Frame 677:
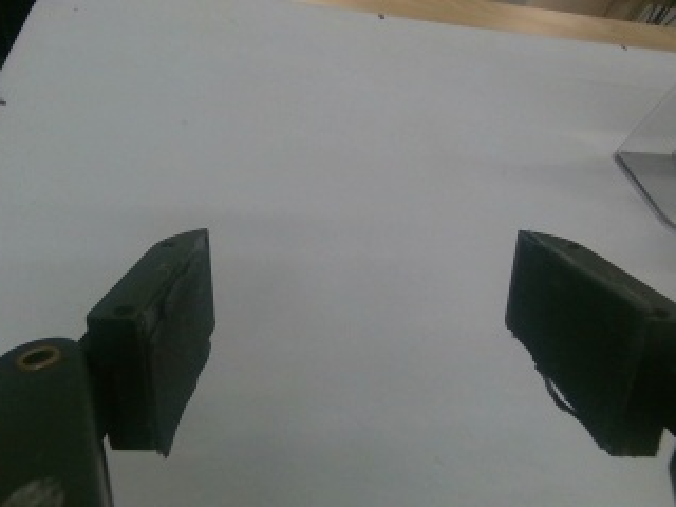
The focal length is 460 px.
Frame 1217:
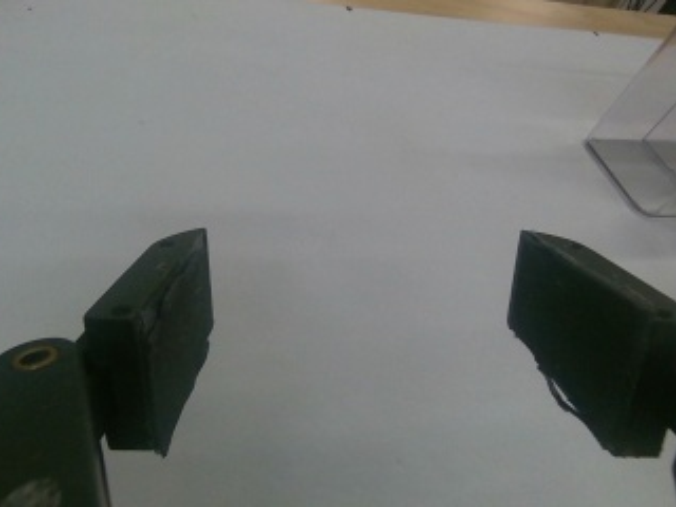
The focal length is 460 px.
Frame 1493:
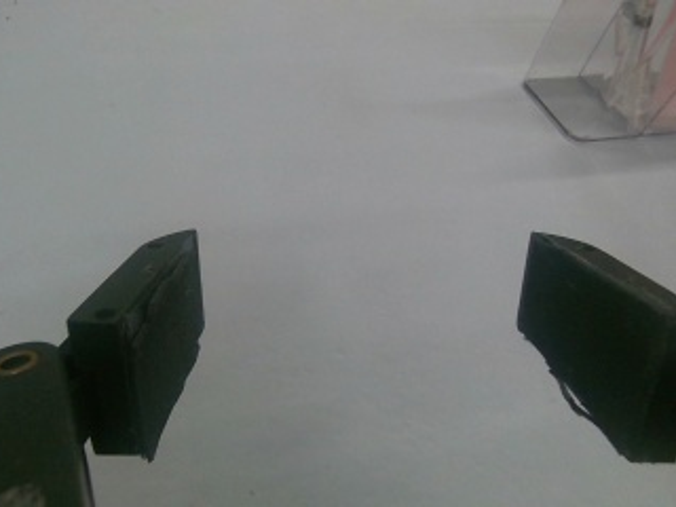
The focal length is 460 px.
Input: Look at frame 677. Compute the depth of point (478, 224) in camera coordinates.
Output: about 0.208 metres
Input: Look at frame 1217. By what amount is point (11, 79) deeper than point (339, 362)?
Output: about 0.045 metres
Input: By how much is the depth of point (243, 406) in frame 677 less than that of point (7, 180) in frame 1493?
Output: 0.050 metres
